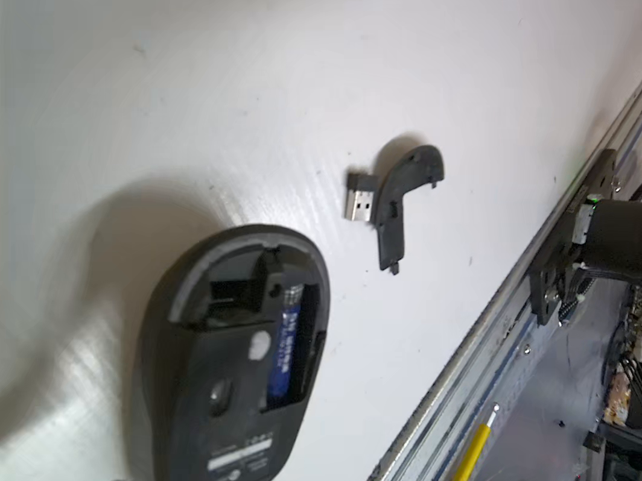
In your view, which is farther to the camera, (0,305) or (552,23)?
(552,23)

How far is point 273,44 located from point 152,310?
90mm

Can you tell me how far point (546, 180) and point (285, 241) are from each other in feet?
0.959

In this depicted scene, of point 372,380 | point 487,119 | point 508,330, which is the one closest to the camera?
point 372,380

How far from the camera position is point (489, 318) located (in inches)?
11.85

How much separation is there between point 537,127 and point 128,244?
29.7cm

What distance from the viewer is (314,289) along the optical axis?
0.135 meters

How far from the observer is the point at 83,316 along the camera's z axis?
0.370ft

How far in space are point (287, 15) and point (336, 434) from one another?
175 millimetres

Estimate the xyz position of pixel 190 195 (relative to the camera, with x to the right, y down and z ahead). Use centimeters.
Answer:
(-4.1, -1.3, 12.8)

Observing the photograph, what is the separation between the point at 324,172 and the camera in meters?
0.164

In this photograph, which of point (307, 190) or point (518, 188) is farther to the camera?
point (518, 188)

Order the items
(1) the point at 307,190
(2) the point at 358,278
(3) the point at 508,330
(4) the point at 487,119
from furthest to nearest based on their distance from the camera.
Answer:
1. (3) the point at 508,330
2. (4) the point at 487,119
3. (2) the point at 358,278
4. (1) the point at 307,190

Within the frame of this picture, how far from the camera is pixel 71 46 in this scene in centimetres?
10.2

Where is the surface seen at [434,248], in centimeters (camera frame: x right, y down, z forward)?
(6.5, 0.5, 23.3)

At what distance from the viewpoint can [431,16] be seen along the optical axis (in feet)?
0.646

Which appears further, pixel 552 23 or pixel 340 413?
pixel 552 23

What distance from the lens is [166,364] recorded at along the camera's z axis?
0.112 meters

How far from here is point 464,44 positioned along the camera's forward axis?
22.1 cm

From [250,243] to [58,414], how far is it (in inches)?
2.79

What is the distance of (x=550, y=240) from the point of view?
352mm

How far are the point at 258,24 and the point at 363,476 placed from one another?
21.6 cm

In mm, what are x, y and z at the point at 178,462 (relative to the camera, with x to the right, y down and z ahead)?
(-41, 60, 112)
